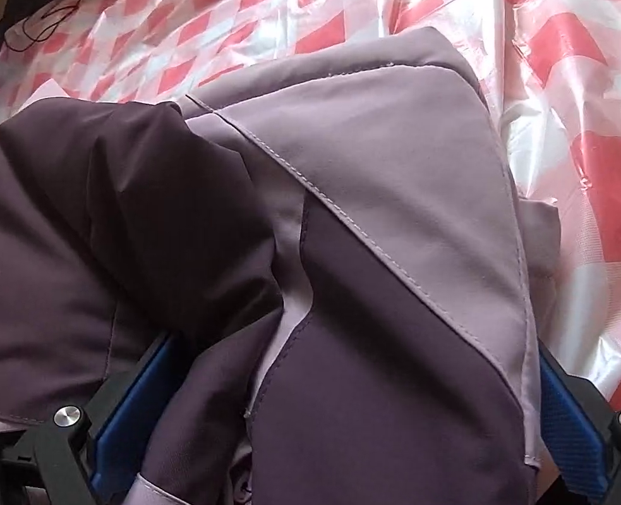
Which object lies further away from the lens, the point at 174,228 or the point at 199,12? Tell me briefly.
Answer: The point at 199,12 sits farther back.
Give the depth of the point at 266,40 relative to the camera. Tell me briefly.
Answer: Around 13.9 inches.
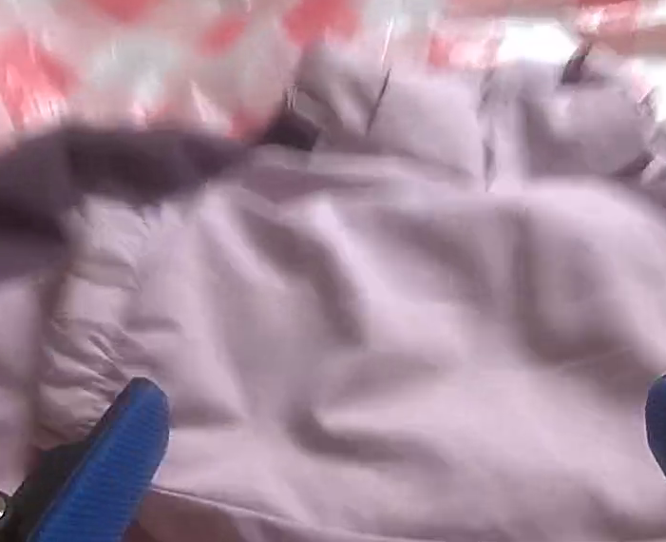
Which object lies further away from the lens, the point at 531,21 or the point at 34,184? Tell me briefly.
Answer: The point at 531,21 sits farther back.
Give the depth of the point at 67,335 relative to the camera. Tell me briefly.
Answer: Around 8.3 inches.
